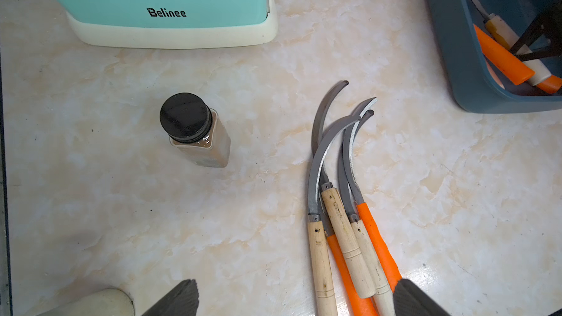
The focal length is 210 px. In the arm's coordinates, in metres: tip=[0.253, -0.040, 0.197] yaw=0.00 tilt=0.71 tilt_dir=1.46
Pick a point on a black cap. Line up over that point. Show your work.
Black cap: at (194, 130)
Where the gripper would land: (280, 251)
Gap right in the image ~ -0.081 m
Gap up in the image ~ 0.106 m
Image right, in the arm's axes = (cos(yaw), sin(yaw)) = (cos(0.00), sin(0.00)) = (1.000, 0.000)
Image up, in the arm's axes = (-sin(yaw), cos(yaw)) = (0.000, 1.000)
Move = gap right * image right + gap up * image up = -0.081 * (1.000, 0.000) + 0.106 * (0.000, 1.000) = (-0.081, 0.106) m
Target = tip + move = (0.253, -0.040) + (-0.081, 0.106) = (0.172, 0.066) m
Length of the move = sqrt((-0.081)**2 + 0.106**2) = 0.133 m
Lined up already (within 0.02 m)? 0.133 >= 0.02, so no
